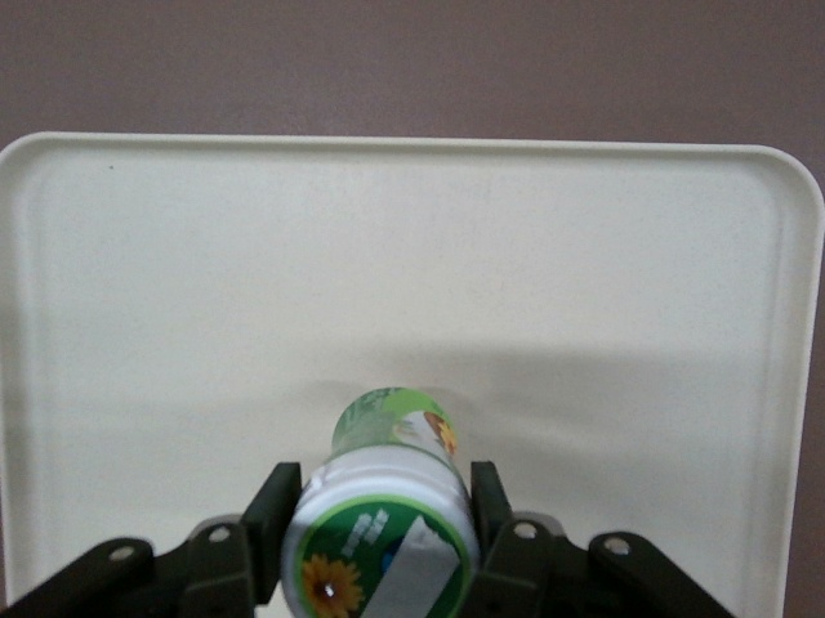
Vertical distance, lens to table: 9.5 inches
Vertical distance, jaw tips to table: 3.7 inches
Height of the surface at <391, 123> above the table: 0.0 inches
